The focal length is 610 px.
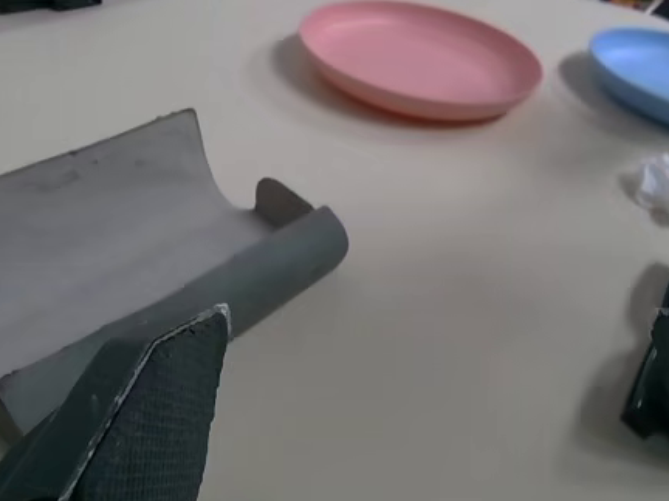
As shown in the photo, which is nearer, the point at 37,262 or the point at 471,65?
the point at 37,262

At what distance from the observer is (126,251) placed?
0.939 ft

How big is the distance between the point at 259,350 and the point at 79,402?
180mm

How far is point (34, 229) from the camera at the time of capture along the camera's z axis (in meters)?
0.28

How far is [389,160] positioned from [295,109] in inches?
3.23

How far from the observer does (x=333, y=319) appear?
264 millimetres

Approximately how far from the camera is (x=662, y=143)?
439 millimetres

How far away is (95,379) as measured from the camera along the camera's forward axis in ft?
0.24

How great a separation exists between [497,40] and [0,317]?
0.43m

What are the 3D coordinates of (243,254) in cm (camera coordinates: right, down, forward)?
(-3.6, 0.2, 25.6)

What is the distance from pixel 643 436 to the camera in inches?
8.84

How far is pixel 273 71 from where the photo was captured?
456 millimetres

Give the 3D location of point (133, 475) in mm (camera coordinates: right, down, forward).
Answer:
(-22, 25, 68)

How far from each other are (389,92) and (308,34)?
0.12 meters

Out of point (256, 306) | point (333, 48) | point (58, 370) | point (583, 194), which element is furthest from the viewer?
point (333, 48)

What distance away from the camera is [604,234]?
0.34 metres

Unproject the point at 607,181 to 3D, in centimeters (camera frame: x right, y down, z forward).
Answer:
(17.9, -4.5, 38.4)

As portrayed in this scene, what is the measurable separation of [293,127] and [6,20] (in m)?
0.27

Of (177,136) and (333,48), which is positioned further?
(333,48)

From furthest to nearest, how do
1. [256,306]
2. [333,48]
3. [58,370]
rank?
[333,48]
[256,306]
[58,370]

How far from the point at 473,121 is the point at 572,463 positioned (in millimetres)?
275

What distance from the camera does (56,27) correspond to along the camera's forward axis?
48.9 centimetres

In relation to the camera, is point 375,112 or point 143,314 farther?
point 375,112
